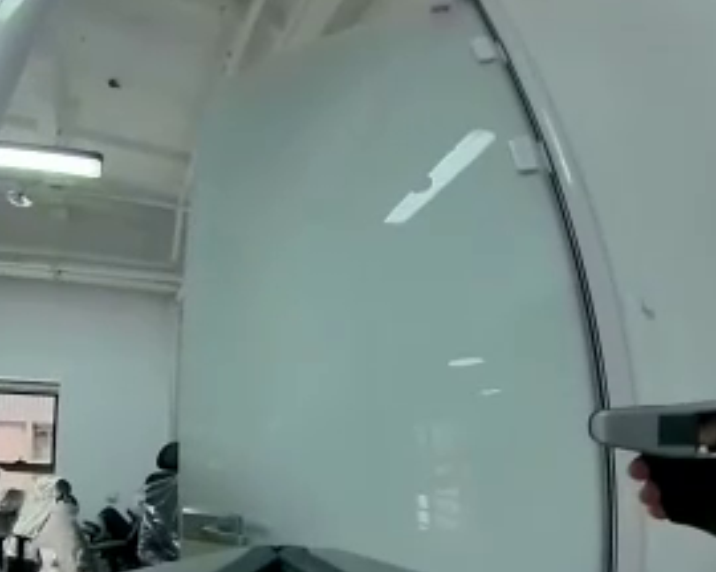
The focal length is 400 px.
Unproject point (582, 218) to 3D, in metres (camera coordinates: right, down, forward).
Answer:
(0.424, -0.135, 0.753)

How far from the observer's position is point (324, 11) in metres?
1.913

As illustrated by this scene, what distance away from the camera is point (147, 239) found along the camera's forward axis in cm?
384.7

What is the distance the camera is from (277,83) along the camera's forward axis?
45.12 inches

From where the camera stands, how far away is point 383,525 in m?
0.694

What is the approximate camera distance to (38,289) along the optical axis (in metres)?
3.374

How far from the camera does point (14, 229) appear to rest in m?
2.991

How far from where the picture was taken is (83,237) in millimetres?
3419

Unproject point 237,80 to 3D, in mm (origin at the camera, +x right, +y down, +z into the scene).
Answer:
(-361, -679, 1221)

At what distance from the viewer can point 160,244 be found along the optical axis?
12.888 ft

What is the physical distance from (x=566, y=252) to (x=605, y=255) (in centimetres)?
8.3

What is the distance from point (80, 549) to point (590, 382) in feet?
9.968

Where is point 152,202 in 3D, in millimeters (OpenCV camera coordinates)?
(-1908, -859, 3499)

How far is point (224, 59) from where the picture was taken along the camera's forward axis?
7.845ft

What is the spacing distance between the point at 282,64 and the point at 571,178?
865mm

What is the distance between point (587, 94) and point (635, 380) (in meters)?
0.673
